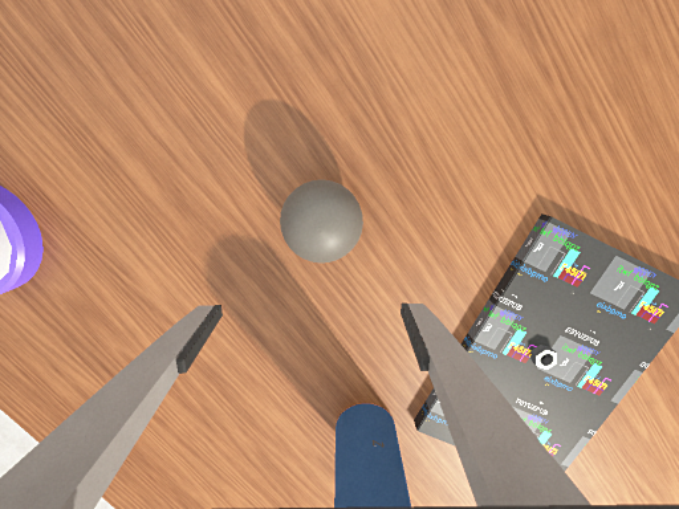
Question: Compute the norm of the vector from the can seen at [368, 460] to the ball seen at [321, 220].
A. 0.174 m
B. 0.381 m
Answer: A.

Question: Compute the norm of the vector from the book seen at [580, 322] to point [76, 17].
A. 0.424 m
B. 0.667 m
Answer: A.

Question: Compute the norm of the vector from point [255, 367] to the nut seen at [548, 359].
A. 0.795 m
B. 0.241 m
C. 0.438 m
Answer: B.

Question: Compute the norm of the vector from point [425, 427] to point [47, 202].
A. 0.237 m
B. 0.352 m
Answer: B.

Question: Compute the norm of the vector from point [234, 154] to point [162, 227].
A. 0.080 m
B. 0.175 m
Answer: A.

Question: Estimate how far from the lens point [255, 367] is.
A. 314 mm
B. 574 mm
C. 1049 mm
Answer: A.

